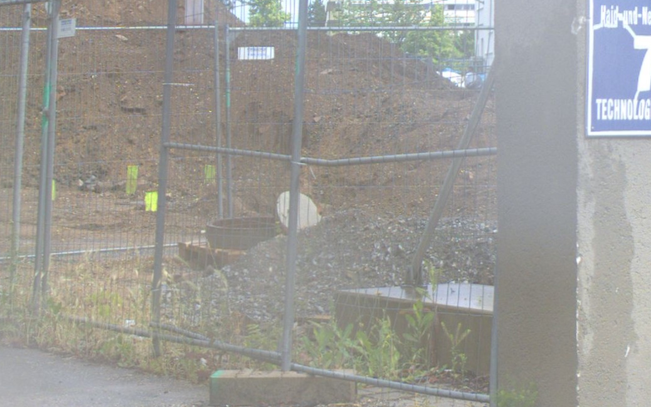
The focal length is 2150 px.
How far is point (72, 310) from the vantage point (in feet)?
37.7

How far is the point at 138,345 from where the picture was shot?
10.9 m

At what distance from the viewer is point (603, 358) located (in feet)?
23.8

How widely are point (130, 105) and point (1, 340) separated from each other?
62.2 feet

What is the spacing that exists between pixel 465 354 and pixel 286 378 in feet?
3.88

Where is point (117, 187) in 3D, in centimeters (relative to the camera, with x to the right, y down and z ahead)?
(-272, -21, 2823)

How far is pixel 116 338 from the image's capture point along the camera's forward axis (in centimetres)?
1130

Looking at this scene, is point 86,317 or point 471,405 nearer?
point 471,405

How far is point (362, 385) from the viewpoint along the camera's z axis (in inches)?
357

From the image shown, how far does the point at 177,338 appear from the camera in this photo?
1055cm

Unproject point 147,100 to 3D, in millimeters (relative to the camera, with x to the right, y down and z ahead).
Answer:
(-2556, -1463, 30783)

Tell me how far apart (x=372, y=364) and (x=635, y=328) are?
111 inches

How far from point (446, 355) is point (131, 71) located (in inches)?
858

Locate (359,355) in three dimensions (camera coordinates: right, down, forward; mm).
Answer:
(151, 689, 9782)

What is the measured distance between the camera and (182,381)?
9959mm

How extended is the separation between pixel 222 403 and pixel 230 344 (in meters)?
0.66

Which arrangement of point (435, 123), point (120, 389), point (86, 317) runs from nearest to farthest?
1. point (120, 389)
2. point (86, 317)
3. point (435, 123)

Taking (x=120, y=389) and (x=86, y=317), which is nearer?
(x=120, y=389)

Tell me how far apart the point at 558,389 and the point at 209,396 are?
248 centimetres

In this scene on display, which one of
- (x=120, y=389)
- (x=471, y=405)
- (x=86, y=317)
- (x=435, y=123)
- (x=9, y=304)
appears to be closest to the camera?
(x=471, y=405)

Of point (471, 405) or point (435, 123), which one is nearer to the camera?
point (471, 405)

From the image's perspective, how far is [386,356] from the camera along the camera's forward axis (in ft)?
33.2

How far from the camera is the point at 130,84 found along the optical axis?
31.1 metres
